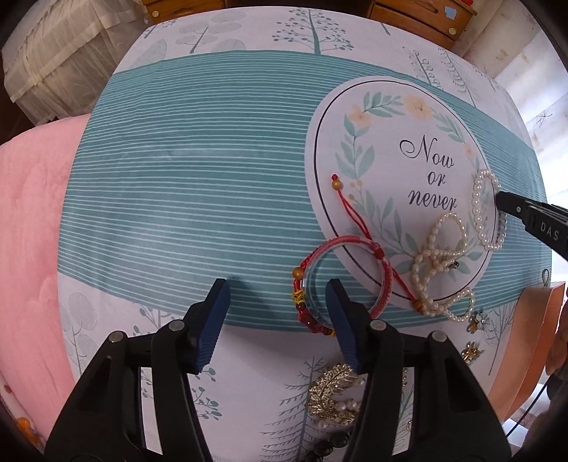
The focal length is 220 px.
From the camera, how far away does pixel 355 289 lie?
126mm

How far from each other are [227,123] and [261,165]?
0.146 feet

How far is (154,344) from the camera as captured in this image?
6.1 cm

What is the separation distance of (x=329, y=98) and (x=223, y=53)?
117 mm

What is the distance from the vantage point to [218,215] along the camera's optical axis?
13.4 cm

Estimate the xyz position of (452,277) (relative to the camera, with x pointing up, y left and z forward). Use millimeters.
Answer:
(-41, -136, 126)

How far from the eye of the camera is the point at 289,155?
14.0 centimetres

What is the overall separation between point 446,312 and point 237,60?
0.275m

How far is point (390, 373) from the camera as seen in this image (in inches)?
1.91

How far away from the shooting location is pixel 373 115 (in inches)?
5.79

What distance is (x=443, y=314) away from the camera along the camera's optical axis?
0.392ft

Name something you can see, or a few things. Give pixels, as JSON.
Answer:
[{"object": "tangled pearl strand", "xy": [436, 263]}, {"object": "orange-pink tray", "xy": [533, 348]}, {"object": "pink cushion", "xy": [28, 248]}]

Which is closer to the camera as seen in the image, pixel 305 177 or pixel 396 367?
pixel 396 367

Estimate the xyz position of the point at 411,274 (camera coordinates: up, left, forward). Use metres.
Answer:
(-0.035, -0.091, 0.127)

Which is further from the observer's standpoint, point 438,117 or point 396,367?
point 438,117

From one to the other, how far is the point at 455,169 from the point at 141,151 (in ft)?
0.870

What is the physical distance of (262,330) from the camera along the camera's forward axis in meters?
0.122

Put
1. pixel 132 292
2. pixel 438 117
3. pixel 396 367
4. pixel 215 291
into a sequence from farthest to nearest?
1. pixel 438 117
2. pixel 132 292
3. pixel 215 291
4. pixel 396 367
